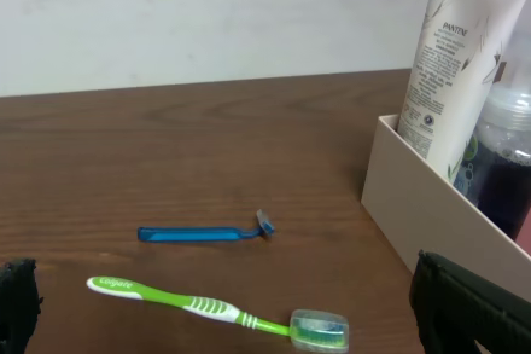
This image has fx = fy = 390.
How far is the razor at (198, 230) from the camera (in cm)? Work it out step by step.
Actual size: about 11.6 cm
Edge pixels: (138, 238), (271, 222)
Apparent size = sqrt((271 - 138)^2 + (238 - 222)^2) = 134 px
Depth = focal length * actual size / apparent size = 390 * 11.6 / 134 = 33.8 cm
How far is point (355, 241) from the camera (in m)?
0.33
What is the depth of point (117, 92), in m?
0.60
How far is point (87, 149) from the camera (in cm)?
46.5
